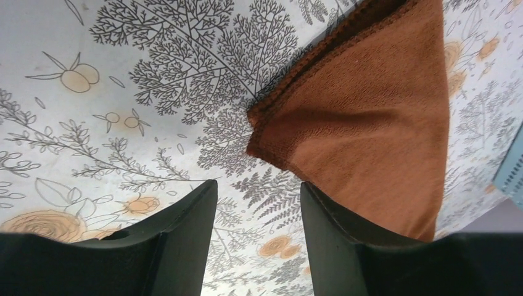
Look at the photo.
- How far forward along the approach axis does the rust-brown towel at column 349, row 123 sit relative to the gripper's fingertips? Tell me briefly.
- 0.056 meters forward.
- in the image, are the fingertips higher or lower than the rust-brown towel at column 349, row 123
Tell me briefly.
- In the image, the fingertips appear lower than the rust-brown towel at column 349, row 123.
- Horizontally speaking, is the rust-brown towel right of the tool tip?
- yes
